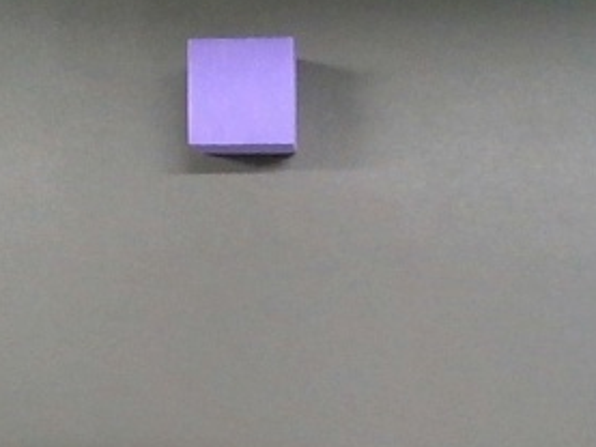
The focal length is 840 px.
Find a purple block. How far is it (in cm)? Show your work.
Location: (239, 95)
Endpoints: (242, 39), (242, 153)
Apparent size = 153 - 39 = 114 px
True size ~ 6.3 cm
Distance = focal length * true size / apparent size = 840 * 6.3 / 114 = 46.4 cm
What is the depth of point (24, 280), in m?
0.557
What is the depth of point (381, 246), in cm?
54.0
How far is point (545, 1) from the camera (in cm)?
51.4
